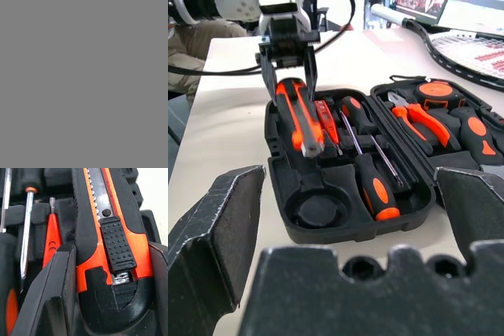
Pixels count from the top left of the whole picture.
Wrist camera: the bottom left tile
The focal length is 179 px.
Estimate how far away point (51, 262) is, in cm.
7.2
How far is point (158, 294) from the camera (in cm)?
7.6
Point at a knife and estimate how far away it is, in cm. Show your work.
Position in the image: (108, 232)
Opposite edges: (75, 233), (144, 229)
Apparent size = sqrt((144 - 75)**2 + (233 - 229)**2) = 69 px
Actual size ~ 3.5 cm
Depth = focal length * actual size / apparent size = 179 * 3.5 / 69 = 9.1 cm
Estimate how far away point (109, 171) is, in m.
0.11
